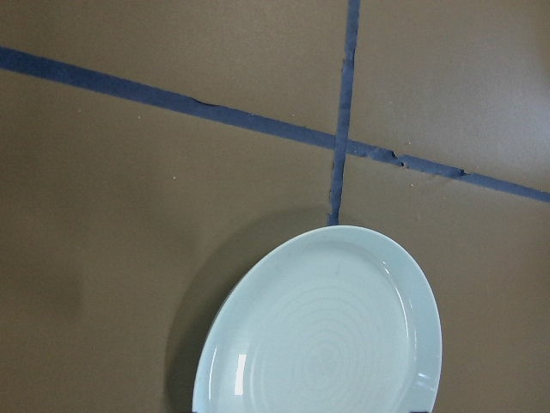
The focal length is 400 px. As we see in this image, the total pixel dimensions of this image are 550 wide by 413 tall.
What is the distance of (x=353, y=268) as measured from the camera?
271mm

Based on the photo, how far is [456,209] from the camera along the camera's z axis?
33.1cm

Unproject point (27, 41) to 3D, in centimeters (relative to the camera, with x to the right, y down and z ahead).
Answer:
(-11.5, -7.8, 18.5)

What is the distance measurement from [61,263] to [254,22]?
17.3 centimetres

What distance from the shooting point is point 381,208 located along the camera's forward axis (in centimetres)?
29.1

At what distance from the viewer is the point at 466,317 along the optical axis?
0.338 m

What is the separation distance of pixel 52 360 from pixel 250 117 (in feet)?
0.538

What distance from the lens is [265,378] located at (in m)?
0.240

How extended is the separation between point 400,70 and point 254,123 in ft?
0.432

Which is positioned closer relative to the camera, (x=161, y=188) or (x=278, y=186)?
(x=161, y=188)

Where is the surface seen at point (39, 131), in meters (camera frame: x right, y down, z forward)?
(-0.111, -0.036, 0.187)

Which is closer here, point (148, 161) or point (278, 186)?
point (148, 161)

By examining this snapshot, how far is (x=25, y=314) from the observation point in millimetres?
184

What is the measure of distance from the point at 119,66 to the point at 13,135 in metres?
0.060

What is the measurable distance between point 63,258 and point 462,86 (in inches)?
12.67

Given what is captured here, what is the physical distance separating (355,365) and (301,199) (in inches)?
4.76

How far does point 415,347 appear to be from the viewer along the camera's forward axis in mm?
299

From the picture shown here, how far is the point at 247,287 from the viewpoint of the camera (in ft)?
0.740

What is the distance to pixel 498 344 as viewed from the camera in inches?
14.19

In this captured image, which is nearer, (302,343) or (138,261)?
(138,261)

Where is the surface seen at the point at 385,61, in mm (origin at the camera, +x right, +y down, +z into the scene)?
(80, -108, 292)

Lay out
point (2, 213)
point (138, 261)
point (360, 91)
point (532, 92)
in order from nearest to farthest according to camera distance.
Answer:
point (2, 213), point (138, 261), point (360, 91), point (532, 92)

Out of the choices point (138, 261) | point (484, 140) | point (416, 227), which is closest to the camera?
point (138, 261)
